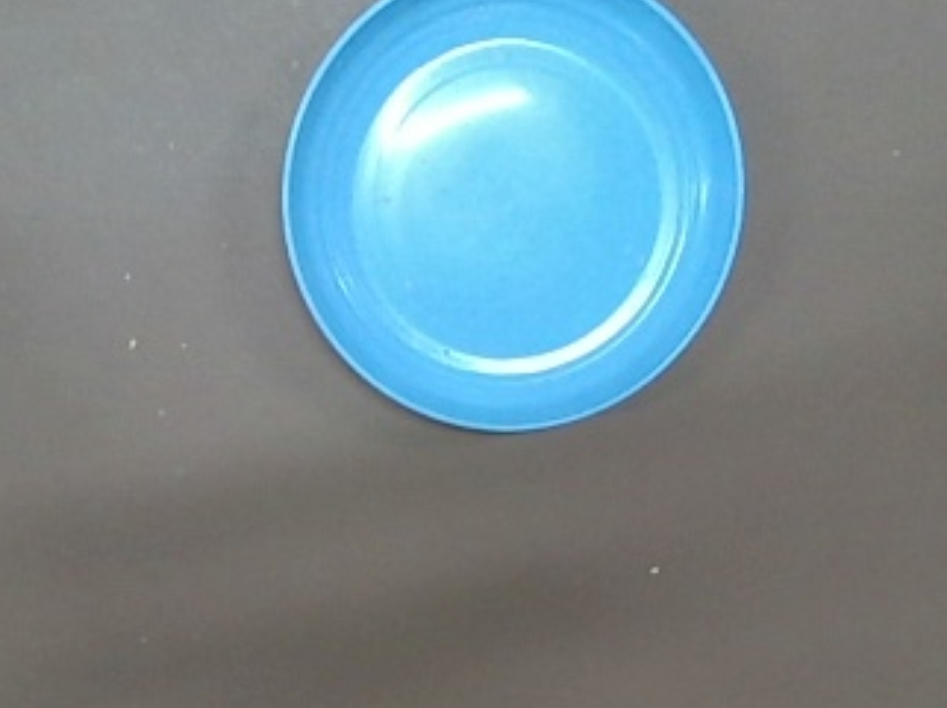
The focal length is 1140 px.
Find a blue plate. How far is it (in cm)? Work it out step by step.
Pixel: (513, 189)
Opposite edges: (283, 193), (745, 193)
Size in pixels = 745 - 283 = 462 px
Physical size ~ 19.9 cm
Distance from the camera = focal length * physical size / size in pixels = 1140 * 19.9 / 462 = 49.1 cm
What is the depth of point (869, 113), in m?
0.505
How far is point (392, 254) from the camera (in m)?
0.503
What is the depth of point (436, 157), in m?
0.493
